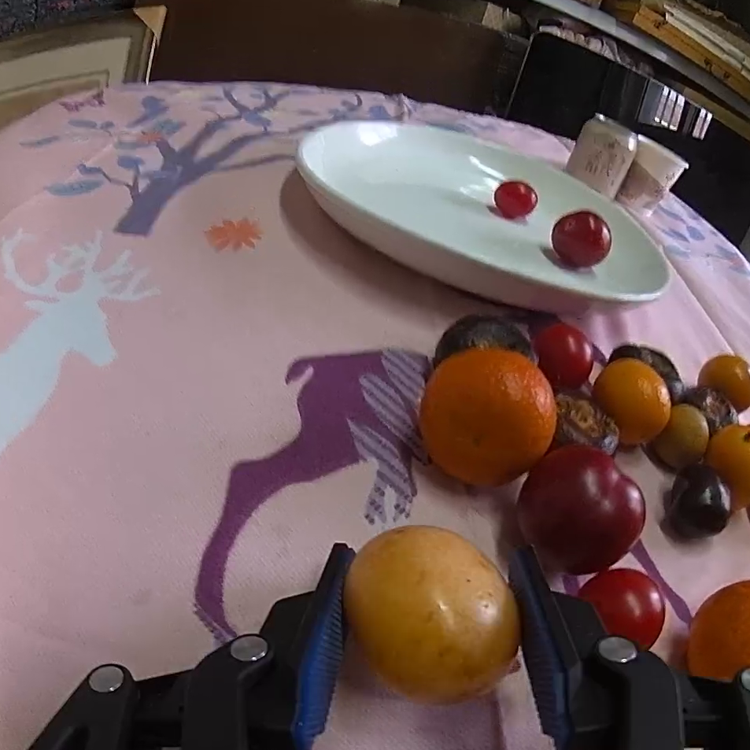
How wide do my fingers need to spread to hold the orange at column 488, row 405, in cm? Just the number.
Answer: 4.4
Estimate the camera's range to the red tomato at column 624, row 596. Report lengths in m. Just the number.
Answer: 0.127
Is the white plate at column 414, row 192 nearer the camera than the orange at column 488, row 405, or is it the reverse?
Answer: orange
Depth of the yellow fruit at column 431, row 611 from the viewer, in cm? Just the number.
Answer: 9.0
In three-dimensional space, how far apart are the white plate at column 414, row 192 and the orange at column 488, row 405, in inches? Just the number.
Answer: 9.2
